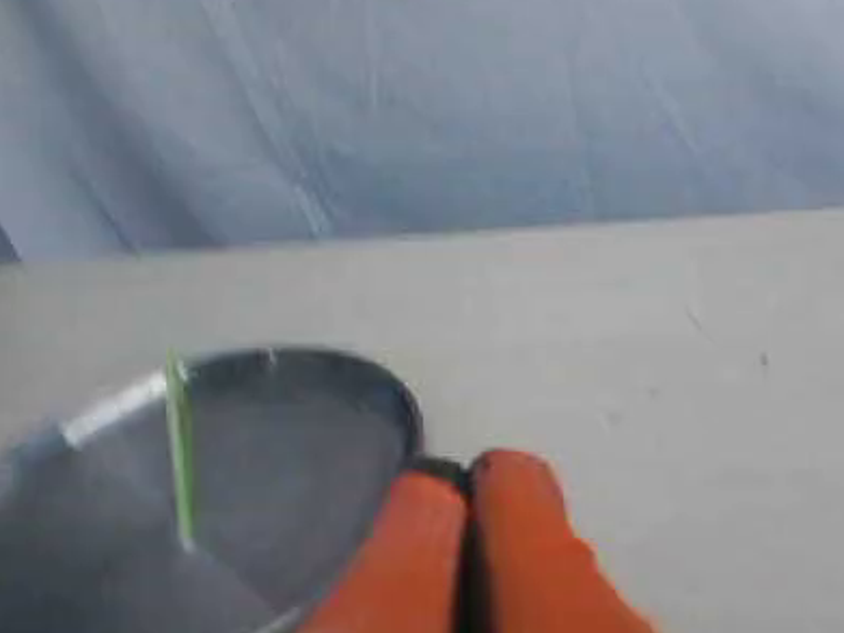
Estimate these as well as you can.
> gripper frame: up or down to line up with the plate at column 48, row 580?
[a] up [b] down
b
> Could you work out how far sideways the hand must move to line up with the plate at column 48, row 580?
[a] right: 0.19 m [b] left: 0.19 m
b
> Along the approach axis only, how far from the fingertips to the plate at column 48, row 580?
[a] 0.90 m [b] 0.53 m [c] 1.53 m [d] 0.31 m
d
